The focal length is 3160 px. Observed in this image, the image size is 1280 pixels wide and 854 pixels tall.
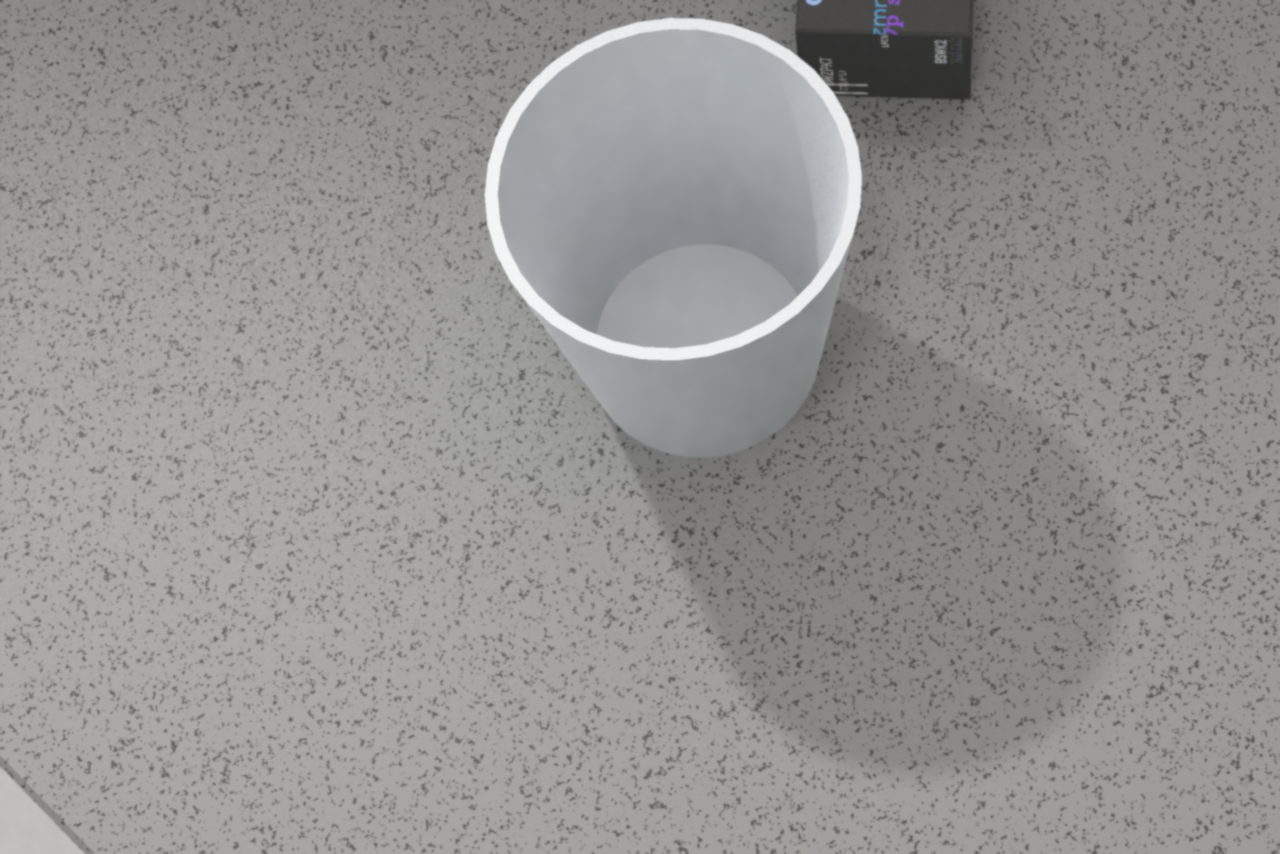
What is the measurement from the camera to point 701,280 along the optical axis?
857 mm

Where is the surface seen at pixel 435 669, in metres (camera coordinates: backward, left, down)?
(-0.829, 0.054, 0.064)

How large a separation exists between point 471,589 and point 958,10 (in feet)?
0.660

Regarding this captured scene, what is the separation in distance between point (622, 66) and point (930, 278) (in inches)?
4.71

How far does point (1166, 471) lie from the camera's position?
830 millimetres

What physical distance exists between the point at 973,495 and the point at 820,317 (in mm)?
85

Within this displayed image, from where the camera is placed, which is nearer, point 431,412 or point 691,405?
point 691,405

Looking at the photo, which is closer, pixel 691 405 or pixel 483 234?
pixel 691 405

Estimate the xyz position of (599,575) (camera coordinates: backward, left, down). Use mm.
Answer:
(-834, 11, 39)

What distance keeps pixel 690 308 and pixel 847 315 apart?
0.139 ft

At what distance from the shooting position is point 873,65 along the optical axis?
859 millimetres

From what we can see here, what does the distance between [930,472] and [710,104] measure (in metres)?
0.116

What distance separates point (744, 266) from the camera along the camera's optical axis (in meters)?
0.858

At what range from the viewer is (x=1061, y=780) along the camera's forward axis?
0.803 m

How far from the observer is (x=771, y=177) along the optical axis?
81.9 centimetres

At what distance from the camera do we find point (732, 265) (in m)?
0.858

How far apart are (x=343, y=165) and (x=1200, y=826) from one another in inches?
11.71

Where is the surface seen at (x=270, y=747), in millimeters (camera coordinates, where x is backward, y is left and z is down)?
(-825, 97, 84)

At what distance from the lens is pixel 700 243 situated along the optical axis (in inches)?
33.90

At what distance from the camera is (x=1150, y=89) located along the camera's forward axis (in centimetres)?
87.0
